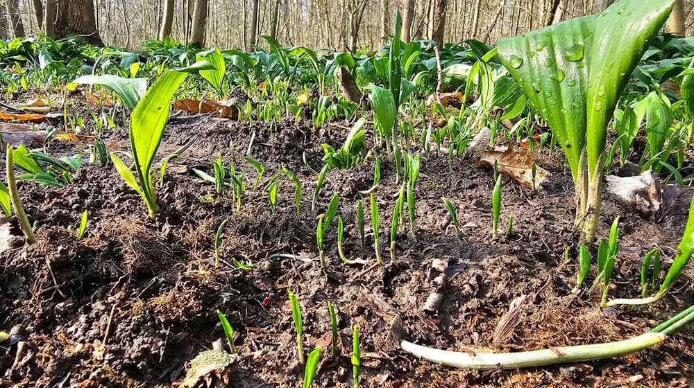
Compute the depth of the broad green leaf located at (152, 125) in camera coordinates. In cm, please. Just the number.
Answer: 22.9
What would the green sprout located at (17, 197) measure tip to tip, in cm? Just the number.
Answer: 4.3
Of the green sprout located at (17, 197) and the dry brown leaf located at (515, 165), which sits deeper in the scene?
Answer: dry brown leaf
